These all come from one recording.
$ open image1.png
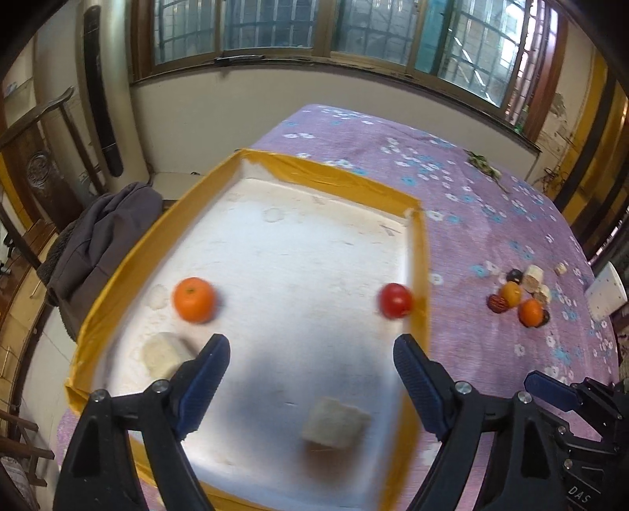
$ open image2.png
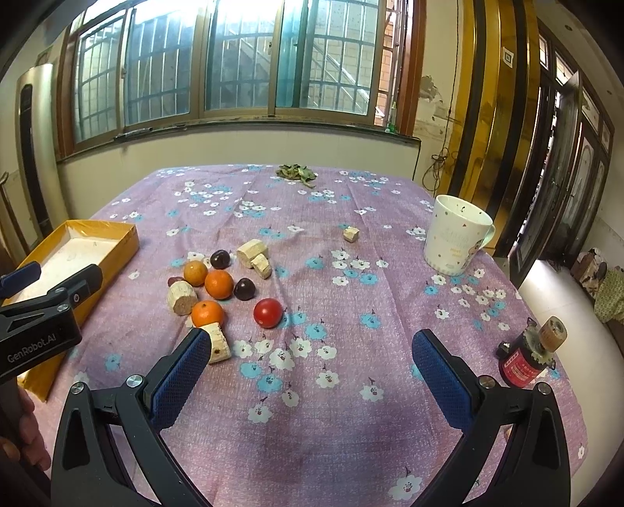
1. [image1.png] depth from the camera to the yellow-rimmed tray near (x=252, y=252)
~8.8 in
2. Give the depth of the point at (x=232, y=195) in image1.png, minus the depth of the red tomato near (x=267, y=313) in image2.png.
1.5 in
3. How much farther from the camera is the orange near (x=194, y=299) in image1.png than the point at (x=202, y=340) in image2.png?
2.4 in
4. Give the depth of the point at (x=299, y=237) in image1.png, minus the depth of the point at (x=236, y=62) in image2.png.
-32.1 in
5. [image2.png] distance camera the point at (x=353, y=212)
~19.0 in
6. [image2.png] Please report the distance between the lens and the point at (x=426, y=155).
~51.0 in
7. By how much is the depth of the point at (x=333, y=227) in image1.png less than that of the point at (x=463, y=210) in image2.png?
3.4 in
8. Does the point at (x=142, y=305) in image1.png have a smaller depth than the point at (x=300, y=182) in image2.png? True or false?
True
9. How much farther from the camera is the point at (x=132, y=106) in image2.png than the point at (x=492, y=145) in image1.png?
7.2 in
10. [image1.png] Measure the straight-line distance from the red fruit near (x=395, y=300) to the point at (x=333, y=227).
~4.4 in
